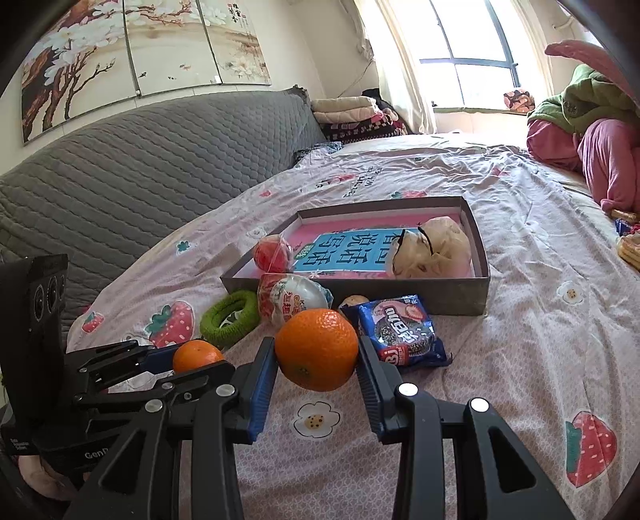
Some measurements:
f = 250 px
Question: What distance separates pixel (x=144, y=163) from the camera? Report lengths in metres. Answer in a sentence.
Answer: Looking through the camera, pixel (x=144, y=163) is about 0.630 m away.

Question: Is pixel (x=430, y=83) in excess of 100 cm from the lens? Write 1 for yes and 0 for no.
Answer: 1

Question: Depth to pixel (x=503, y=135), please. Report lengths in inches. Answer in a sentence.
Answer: Relative to the camera, pixel (x=503, y=135) sits at a depth of 69.3 in.

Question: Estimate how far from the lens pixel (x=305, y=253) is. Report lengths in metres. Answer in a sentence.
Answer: The depth of pixel (x=305, y=253) is 0.363 m.

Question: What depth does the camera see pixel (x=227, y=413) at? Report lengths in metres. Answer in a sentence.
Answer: The camera sees pixel (x=227, y=413) at a depth of 0.069 m.

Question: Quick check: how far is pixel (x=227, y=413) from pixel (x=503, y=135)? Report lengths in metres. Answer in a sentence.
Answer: The distance of pixel (x=227, y=413) from pixel (x=503, y=135) is about 3.148 m.

